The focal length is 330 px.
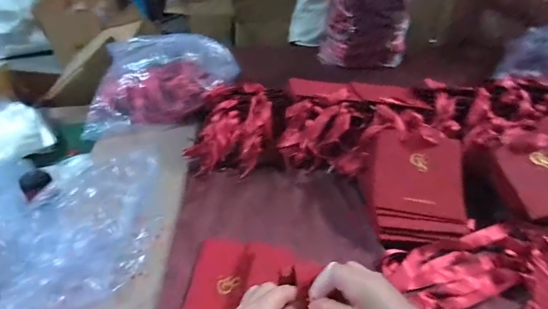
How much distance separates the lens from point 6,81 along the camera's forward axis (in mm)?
1709

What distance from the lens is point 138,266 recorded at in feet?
1.569

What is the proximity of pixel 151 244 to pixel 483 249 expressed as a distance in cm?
52.4

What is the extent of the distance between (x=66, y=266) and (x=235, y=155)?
313mm

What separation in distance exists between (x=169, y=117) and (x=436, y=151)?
1.848 ft

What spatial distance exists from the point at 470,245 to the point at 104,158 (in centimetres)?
67.7

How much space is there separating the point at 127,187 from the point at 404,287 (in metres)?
0.485

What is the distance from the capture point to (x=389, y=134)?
0.558 metres

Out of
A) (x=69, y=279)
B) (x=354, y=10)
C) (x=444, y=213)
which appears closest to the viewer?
(x=69, y=279)

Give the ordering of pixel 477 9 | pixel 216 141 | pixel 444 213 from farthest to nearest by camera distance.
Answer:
pixel 477 9 → pixel 216 141 → pixel 444 213

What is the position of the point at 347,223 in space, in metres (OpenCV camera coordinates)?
(0.123, 0.117, 0.553)

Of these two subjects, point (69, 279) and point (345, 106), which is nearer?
point (69, 279)

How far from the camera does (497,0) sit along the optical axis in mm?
1129

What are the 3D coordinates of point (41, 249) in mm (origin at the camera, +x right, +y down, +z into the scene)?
(-322, 131, 449)

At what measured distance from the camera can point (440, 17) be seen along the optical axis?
1.436 meters

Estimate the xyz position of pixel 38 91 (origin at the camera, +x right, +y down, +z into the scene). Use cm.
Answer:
(-134.1, -36.2, 183.9)

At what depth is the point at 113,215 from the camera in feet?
1.743

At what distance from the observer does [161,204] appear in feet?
1.831

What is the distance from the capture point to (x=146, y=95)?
0.731 metres

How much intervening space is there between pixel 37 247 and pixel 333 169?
49.4cm

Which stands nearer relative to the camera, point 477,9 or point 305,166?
point 305,166

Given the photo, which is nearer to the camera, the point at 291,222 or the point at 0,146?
the point at 291,222

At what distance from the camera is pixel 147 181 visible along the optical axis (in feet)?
1.976
